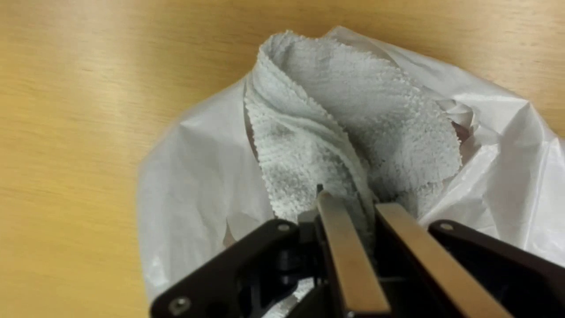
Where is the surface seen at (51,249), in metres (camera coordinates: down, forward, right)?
(0.105, 0.382, -0.274)

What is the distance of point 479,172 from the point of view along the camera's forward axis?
21.7 centimetres

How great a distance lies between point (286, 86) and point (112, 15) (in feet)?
0.578

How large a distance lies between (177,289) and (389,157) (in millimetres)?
100

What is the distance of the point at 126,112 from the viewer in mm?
277

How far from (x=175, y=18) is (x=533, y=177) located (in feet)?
0.859

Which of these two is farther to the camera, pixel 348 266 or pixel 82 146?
pixel 82 146

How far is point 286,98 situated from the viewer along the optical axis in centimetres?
14.4

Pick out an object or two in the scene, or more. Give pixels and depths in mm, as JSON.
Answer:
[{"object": "yellow wooden tabletop", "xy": [96, 84], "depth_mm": 268}]

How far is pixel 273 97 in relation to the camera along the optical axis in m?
0.149

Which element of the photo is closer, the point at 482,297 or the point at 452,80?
the point at 482,297

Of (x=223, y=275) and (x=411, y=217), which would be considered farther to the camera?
(x=411, y=217)

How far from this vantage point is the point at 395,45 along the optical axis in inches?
8.32

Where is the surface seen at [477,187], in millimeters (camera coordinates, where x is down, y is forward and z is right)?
(18, 220, 131)

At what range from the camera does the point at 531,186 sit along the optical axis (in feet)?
0.671

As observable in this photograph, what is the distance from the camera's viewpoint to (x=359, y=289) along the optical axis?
7.8 cm

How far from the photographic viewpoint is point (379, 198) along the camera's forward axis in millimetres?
141

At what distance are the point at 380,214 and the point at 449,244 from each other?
0.026 meters
